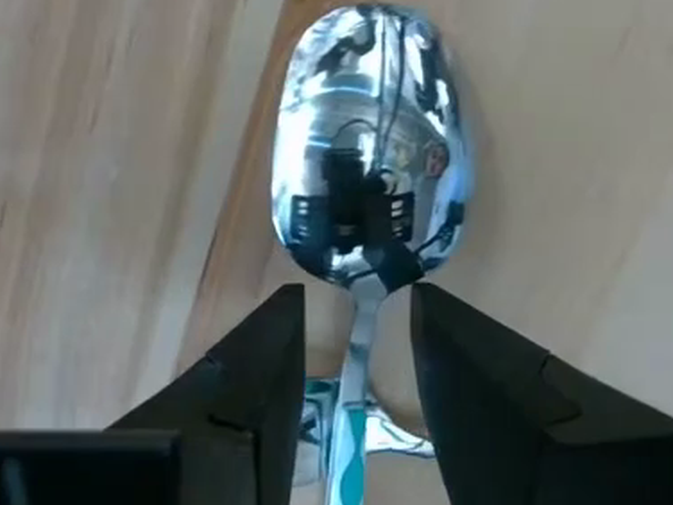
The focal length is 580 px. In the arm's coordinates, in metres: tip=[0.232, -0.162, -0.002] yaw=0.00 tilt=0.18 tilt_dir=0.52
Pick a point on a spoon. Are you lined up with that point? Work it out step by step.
Spoon: pixel (371, 179)
Spot straight below the gripper: (363, 312)
Offset right in the picture: about -0.001 m
Offset up in the picture: about 0.027 m
Picture right, in the arm's axes = (cos(yaw), sin(yaw)) = (cos(0.00), sin(0.00)) = (1.000, 0.000)
Picture up, in the arm's axes = (-sin(yaw), cos(yaw)) = (0.000, 1.000)
Move = offset right * picture right + offset up * picture up = -0.001 * (1.000, 0.000) + 0.027 * (0.000, 1.000) = (-0.001, 0.027) m
New position = tip + move = (0.232, -0.162) + (-0.001, 0.027) = (0.231, -0.135) m
Distance to move = sqrt((-0.001)^2 + 0.027^2) = 0.027 m
Lined up (within 0.02 m)? 0.027 >= 0.02, so no
